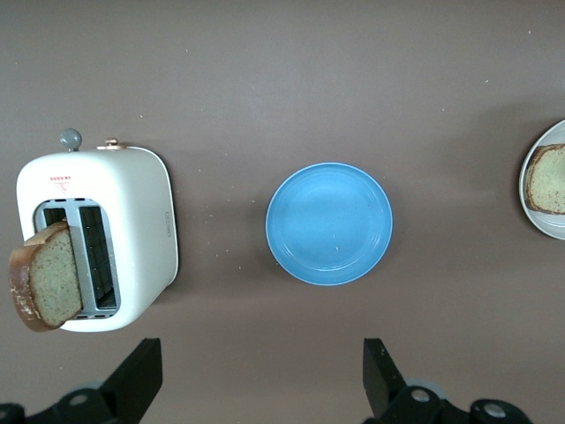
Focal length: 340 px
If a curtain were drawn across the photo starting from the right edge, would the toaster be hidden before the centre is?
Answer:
No.
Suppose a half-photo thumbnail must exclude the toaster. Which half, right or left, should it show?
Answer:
Right.
